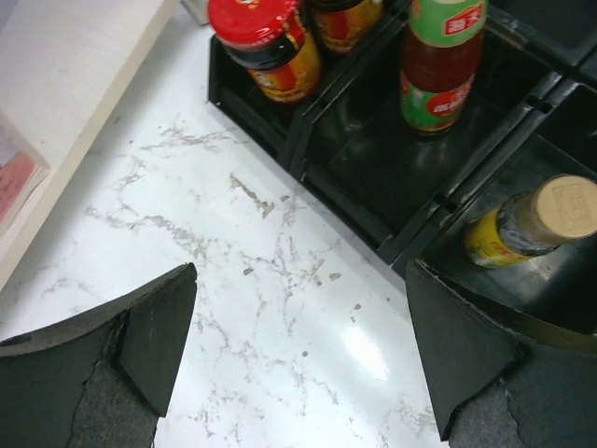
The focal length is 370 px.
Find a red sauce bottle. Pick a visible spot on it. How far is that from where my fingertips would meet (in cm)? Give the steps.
Where the fingertips would meet: pixel (299, 271), depth ~ 14.9 cm
Red sauce bottle: pixel (442, 47), depth ~ 21.1 cm
Ahead = object depth - fingertip depth = 21.1 - 14.9 = 6.2 cm
Right of the fingertips ~ 8.2 cm
Down from the fingertips ~ -12.2 cm
Straight-line distance = sqrt(ahead**2 + right**2 + down**2) = sqrt(6.2**2 + 8.2**2 + (-12.2)**2) = 16.0 cm
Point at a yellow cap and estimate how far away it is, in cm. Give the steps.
Location: (566, 198)
Edges: (565, 175), (565, 237)
Apparent size = 237 - 175 = 62 px
True size ~ 2.7 cm
Distance from the camera = focal length * true size / apparent size = 370 * 2.7 / 62 = 16.1 cm
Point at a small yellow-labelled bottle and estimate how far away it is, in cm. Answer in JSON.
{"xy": [542, 219], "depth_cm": 15.9}
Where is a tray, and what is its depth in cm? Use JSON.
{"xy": [384, 177], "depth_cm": 33.5}
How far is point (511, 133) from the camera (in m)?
0.24
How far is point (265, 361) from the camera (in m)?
0.34
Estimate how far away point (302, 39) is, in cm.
25.9
